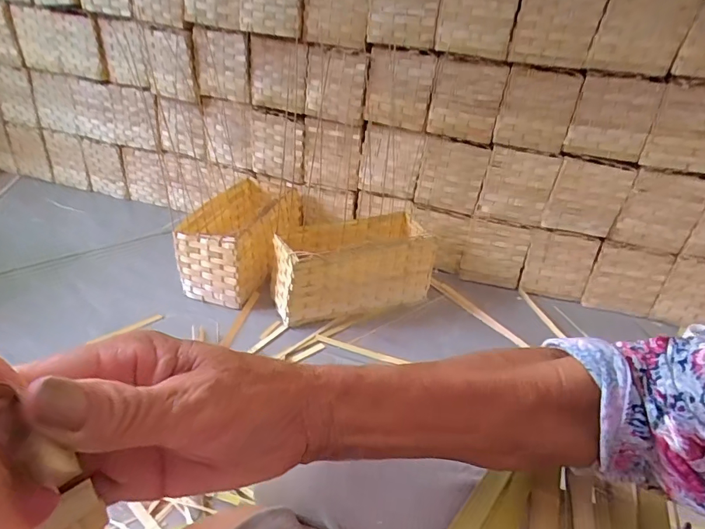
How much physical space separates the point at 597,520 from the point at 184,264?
1123mm

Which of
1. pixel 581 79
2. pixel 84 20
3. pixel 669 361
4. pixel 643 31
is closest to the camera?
pixel 669 361

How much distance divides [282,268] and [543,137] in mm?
764

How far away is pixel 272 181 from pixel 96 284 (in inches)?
24.59

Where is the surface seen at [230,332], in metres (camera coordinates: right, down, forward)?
(-0.333, 0.185, 1.207)

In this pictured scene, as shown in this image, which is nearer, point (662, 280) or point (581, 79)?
point (581, 79)

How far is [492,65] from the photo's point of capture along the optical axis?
1129 millimetres

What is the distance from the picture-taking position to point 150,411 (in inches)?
6.47

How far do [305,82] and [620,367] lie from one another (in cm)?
132.8

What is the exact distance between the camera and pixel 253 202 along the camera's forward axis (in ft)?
5.077

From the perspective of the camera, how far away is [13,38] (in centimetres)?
168.2

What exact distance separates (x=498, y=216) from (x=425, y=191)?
0.228 meters

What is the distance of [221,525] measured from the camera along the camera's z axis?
0.257 meters

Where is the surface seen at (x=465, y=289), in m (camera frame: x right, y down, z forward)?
(0.351, 0.079, 1.377)

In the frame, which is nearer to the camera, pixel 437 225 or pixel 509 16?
pixel 509 16

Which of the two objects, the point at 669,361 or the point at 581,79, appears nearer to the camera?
the point at 669,361

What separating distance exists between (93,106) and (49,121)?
256mm

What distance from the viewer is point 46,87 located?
1.722 meters

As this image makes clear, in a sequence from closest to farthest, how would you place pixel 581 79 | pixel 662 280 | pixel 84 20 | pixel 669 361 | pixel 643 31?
pixel 669 361
pixel 643 31
pixel 581 79
pixel 662 280
pixel 84 20

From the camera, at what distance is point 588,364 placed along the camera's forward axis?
0.257 m

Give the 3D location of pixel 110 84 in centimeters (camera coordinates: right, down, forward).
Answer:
(-88.2, -65.4, 161.7)

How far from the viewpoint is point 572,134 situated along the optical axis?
44.73 inches

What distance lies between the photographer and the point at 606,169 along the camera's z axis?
114.3cm
